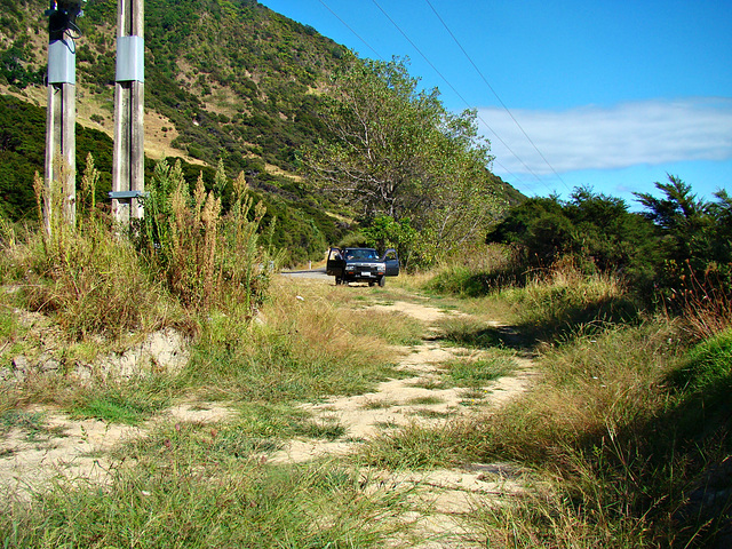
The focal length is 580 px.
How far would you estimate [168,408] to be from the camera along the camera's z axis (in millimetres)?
4270

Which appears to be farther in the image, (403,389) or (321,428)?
(403,389)

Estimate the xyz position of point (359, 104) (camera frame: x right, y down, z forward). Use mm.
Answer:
(-293, -7907, 27062)

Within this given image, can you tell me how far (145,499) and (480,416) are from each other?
255cm

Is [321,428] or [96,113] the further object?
[96,113]

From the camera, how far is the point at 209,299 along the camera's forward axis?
5895mm

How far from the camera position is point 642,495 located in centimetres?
280

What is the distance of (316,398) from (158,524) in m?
2.69

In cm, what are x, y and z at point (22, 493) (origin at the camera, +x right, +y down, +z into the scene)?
(-155, 99, 262)

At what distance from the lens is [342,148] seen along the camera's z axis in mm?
27141

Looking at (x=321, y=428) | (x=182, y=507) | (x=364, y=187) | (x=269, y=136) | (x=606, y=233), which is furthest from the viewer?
(x=269, y=136)

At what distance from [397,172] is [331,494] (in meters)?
25.0

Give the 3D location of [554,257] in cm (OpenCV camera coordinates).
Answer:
(436, -38, 1346)

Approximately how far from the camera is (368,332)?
7988 millimetres

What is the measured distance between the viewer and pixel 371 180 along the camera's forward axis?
1079 inches

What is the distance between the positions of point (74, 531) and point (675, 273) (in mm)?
7087

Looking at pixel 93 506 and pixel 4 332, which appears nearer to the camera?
pixel 93 506

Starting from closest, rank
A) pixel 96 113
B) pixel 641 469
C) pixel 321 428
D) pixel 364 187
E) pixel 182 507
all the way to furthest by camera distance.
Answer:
pixel 182 507 < pixel 641 469 < pixel 321 428 < pixel 364 187 < pixel 96 113

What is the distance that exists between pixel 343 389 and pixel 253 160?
5283 centimetres

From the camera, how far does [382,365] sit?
6.28m

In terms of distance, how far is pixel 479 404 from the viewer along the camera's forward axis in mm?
4789

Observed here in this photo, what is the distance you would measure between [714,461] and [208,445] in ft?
8.78

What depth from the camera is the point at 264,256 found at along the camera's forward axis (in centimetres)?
688
